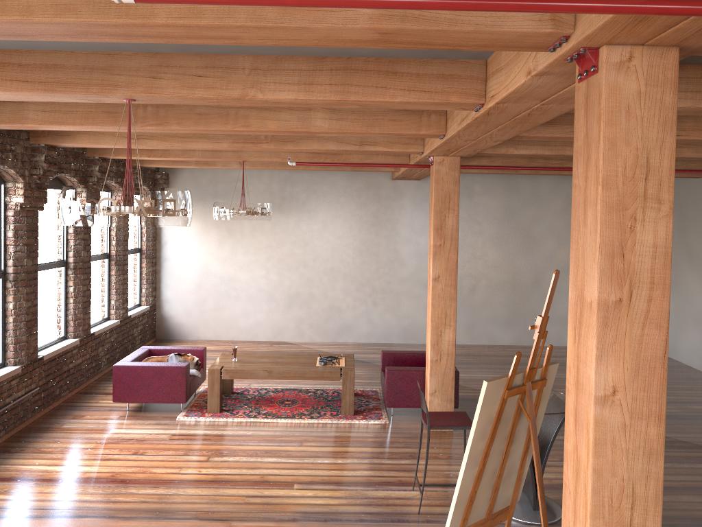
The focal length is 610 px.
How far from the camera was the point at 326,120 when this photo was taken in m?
5.24

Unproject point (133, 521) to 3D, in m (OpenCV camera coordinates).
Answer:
(-1.69, 2.22, 4.72)

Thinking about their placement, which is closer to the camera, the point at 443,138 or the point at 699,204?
the point at 443,138

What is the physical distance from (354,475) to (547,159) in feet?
16.1

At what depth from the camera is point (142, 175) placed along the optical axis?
9.85m

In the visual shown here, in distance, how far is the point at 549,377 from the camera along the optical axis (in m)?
3.57

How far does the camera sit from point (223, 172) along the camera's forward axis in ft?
37.3

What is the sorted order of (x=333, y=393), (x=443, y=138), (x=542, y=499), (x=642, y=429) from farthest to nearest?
1. (x=333, y=393)
2. (x=443, y=138)
3. (x=542, y=499)
4. (x=642, y=429)

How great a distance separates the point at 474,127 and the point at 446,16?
2.29 meters

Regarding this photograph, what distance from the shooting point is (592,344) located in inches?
93.8

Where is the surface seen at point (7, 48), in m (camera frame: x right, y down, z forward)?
(-2.11, -1.15, 3.73)

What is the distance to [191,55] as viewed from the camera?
3.76 m

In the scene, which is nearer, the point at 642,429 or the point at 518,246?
the point at 642,429

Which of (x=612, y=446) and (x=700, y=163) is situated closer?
(x=612, y=446)

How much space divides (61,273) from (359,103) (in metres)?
5.73

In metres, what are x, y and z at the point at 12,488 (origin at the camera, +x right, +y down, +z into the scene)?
(-2.92, 2.18, 5.24)

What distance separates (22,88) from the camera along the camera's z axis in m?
3.75

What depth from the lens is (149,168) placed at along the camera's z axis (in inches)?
423

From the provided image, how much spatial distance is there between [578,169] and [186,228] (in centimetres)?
971

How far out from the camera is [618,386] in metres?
2.37

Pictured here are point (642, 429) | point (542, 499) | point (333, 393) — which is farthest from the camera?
point (333, 393)

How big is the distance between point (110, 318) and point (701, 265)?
9.52 metres

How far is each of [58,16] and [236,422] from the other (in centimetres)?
557
